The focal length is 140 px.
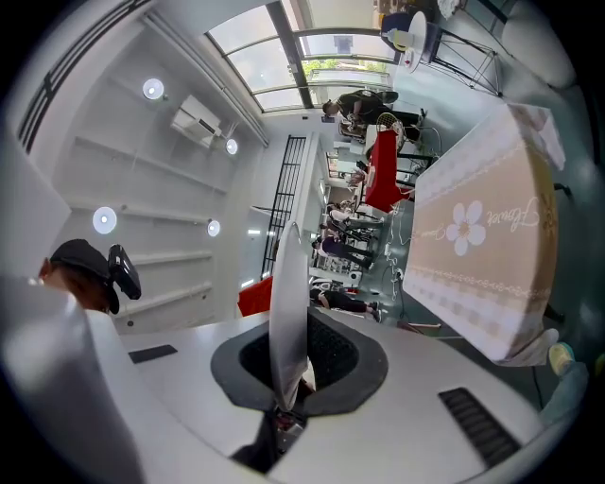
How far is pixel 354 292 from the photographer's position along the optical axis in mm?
4564

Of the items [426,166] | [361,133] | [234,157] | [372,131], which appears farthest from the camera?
[234,157]

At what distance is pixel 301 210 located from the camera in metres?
4.997

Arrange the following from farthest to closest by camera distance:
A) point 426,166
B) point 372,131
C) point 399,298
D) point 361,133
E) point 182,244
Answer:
point 182,244 > point 361,133 > point 372,131 > point 399,298 > point 426,166

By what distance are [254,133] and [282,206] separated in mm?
3108

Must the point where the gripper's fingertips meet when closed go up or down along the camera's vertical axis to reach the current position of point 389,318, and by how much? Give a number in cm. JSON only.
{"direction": "down", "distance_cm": 119.0}

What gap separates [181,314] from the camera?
432.9 centimetres

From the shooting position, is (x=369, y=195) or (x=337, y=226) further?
(x=337, y=226)

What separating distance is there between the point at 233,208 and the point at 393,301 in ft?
20.745

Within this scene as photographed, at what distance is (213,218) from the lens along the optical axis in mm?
5374

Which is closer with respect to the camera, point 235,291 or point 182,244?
point 182,244

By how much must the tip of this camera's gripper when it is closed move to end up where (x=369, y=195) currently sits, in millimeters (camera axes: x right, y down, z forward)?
(820, -592, 1572)

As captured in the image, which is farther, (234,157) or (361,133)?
(234,157)

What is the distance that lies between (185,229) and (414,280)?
20.330ft

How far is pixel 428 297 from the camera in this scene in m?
0.431

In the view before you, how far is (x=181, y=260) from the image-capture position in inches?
174.93

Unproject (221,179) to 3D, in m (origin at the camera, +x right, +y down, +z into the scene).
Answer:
(-3.389, -2.411, 5.162)

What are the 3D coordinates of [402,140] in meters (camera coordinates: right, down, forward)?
(1.098, -1.099, 1.245)

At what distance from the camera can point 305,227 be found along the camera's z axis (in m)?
5.979

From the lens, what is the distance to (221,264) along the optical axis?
5.933 m

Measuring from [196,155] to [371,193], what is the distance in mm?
5555

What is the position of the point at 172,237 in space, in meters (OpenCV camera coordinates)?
(-4.581, -0.008, 3.950)

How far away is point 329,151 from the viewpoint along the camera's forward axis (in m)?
5.819

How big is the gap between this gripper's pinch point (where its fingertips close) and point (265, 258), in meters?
5.707

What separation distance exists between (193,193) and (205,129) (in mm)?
2418

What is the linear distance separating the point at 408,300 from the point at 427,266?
1492 millimetres

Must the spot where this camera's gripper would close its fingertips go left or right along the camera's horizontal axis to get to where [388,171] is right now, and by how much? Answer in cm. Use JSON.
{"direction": "right", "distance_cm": 87.0}
